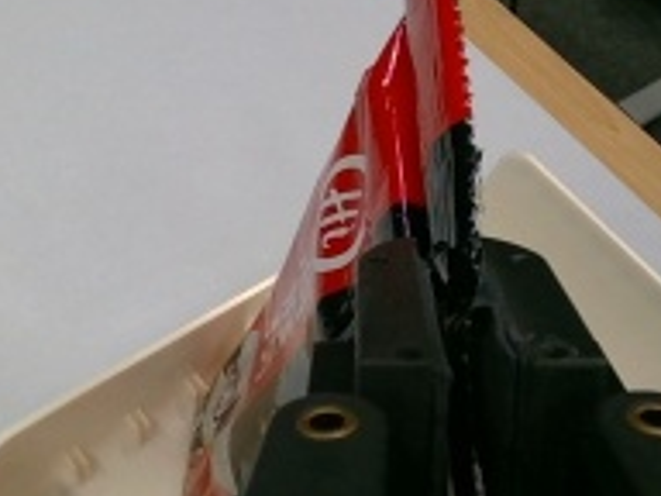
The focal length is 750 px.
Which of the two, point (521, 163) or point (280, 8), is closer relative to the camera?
point (521, 163)

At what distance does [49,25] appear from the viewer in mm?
402

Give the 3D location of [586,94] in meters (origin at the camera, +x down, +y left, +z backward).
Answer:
(-0.102, -0.171, -0.486)

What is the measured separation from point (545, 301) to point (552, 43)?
164.6 cm

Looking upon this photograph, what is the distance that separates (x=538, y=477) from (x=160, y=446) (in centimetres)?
23.9

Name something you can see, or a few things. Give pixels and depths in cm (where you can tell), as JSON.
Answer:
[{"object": "packet", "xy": [428, 56]}, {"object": "tray", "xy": [118, 439], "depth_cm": 28.3}]

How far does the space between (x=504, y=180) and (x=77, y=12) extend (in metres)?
0.253

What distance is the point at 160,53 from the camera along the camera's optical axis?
1.342 ft

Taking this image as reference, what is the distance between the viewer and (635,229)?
41.5cm

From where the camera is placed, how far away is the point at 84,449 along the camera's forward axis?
0.274m

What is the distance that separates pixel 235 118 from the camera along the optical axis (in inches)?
15.60

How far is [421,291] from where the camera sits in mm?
91

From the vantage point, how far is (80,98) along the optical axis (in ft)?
1.252

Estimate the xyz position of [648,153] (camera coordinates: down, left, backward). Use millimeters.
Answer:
(-61, -206, -468)

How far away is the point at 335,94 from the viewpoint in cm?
42.1

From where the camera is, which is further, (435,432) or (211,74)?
(211,74)

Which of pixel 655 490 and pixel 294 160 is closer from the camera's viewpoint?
pixel 655 490

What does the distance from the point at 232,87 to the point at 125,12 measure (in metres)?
0.076
